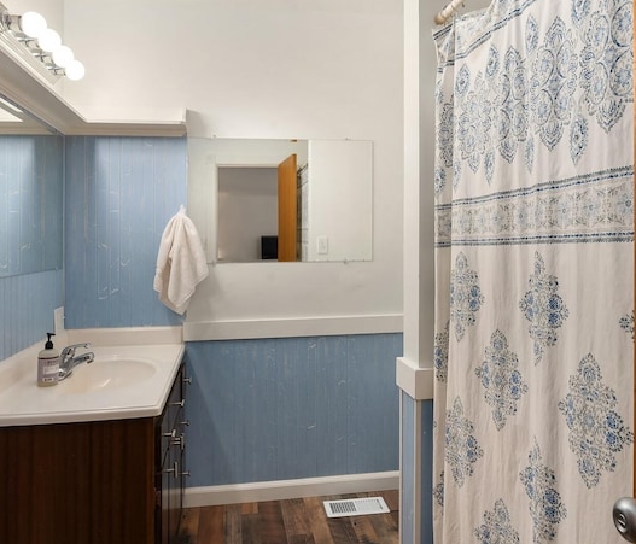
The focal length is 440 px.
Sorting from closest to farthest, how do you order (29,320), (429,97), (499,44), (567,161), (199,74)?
(567,161), (499,44), (429,97), (29,320), (199,74)

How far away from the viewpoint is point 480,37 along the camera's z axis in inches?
43.9

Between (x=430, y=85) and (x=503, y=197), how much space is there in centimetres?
57

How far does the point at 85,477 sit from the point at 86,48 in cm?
201

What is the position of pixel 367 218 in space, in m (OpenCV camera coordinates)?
(0.28, -0.31, 2.51)

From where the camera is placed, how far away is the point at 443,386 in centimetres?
130

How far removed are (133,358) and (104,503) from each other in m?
0.75

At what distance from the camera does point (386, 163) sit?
253 cm

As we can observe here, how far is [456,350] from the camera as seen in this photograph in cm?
119

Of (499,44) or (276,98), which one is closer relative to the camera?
(499,44)

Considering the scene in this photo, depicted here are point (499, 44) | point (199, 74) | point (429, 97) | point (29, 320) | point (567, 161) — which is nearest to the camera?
point (567, 161)

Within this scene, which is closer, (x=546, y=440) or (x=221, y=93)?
(x=546, y=440)

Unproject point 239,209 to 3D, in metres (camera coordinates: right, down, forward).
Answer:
(-0.43, -0.34, 2.35)

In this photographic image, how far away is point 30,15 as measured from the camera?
1.53m

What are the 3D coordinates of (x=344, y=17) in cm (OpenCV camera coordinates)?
(15, -142, 242)

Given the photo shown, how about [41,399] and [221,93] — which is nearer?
[41,399]

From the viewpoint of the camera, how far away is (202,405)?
2.36 metres

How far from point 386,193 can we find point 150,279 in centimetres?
139

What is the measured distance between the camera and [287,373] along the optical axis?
2447 millimetres

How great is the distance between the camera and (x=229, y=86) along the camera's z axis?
2.33 meters

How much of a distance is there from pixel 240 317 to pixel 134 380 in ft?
2.10

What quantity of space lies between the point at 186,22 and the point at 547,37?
6.53 feet

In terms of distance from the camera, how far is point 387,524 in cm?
223
